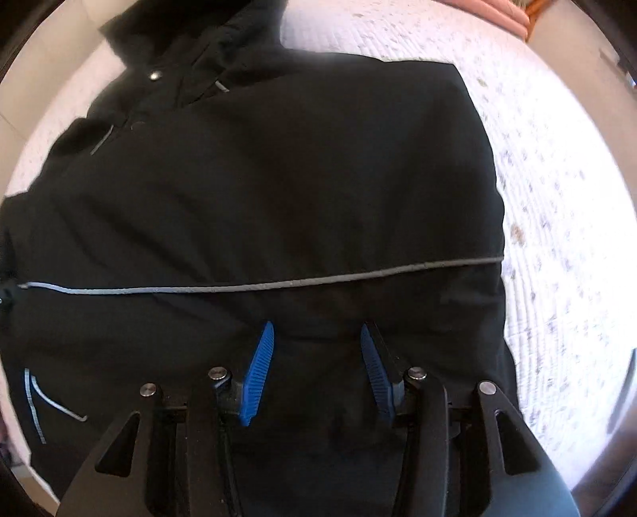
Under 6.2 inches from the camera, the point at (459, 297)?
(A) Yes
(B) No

A

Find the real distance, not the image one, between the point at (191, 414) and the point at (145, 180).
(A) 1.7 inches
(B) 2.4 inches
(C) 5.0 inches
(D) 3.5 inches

C

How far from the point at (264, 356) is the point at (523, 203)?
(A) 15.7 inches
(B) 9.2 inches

B

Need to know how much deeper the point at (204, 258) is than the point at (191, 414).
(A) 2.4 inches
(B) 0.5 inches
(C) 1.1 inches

A

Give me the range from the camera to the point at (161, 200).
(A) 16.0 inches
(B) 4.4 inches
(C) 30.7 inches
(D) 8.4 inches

B

